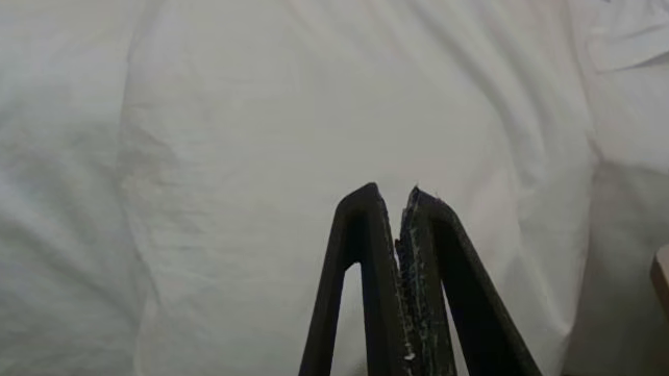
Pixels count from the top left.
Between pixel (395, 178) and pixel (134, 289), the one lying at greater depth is pixel (134, 289).
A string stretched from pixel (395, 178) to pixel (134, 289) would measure 0.24 m.
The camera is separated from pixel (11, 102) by 0.54 m.
